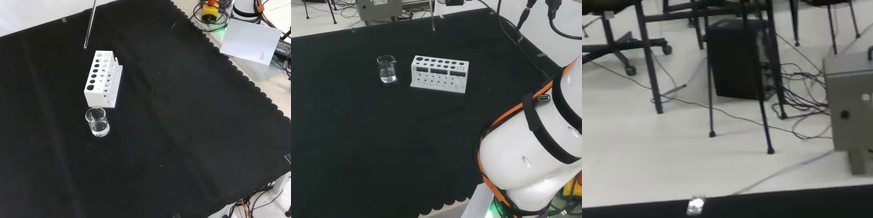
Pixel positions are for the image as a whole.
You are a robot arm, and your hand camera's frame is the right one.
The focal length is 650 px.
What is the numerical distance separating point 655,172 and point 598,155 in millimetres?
354

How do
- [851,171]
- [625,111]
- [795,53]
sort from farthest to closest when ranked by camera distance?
[795,53] > [625,111] > [851,171]

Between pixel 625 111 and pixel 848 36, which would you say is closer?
pixel 625 111

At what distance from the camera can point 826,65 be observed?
7.639 ft

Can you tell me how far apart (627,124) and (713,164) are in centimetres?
66.7

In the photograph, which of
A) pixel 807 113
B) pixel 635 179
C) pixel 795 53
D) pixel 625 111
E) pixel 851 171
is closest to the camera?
pixel 851 171

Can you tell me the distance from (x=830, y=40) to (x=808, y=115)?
115.4 centimetres

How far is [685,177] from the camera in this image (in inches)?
101.09

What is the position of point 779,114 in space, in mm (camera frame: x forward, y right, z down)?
(2978, 237, 27)

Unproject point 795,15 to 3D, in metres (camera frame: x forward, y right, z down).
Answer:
(4.004, 0.420, -0.581)

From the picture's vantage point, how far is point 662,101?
11.041 feet

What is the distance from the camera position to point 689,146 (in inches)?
111.46

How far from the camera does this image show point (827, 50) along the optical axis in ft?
12.351

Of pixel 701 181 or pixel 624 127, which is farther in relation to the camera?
pixel 624 127

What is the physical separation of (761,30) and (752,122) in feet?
1.380

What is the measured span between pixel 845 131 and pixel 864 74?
0.757 ft

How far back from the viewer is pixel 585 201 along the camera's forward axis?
8.246ft

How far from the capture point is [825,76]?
88.30 inches

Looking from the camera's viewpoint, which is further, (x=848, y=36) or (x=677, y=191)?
(x=848, y=36)

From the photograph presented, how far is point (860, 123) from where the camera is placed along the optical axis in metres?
2.284

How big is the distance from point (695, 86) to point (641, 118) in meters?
0.418

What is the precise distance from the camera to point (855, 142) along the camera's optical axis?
7.618 ft

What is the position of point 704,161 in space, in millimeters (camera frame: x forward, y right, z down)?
(2665, -93, 215)
